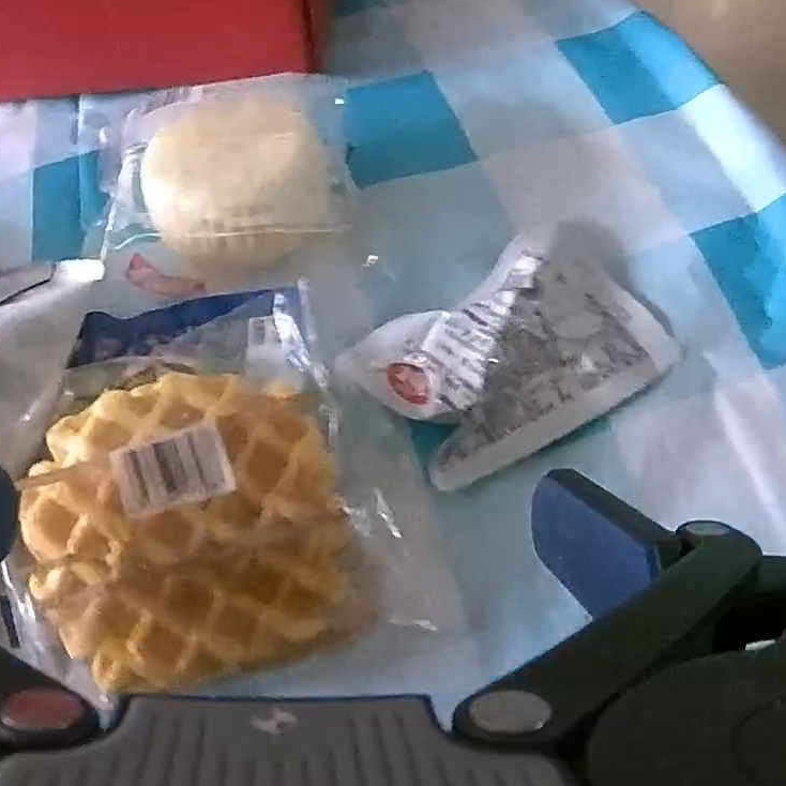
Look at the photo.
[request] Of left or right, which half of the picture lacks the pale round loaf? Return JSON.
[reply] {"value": "right"}
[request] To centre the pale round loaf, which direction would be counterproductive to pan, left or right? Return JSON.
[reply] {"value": "right"}
